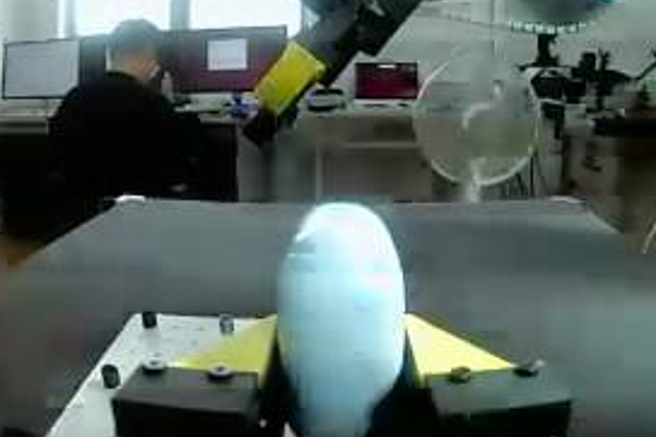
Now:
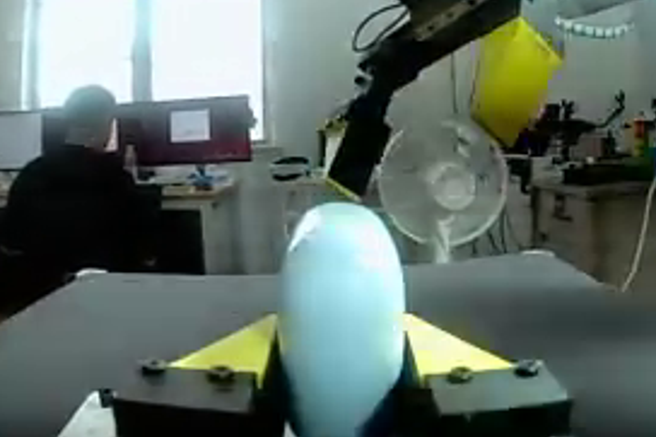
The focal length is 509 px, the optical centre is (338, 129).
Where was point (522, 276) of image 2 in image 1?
[546, 226]
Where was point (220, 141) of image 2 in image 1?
[257, 69]
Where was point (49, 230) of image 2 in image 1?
[85, 156]
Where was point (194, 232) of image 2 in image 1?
[230, 153]
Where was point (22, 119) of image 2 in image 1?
[59, 47]
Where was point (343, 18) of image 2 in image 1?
out of view
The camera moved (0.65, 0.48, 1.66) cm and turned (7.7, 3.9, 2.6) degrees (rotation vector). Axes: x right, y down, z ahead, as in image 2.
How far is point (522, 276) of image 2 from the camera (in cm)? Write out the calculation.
In image 1: (546, 226)
Lens distortion: too large to triangulate
Depth by eye ≈ 59.5 cm
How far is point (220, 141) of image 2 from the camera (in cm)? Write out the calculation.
In image 1: (257, 69)
Lens distortion: small
With the camera's turn undone = (257, 69) rotated by (-7.7, -3.9, -2.6) degrees = (221, 142)
Disparity in x = 221 - 220 = 1 px, too small to triangulate
Depth by eye ≈ 242.8 cm
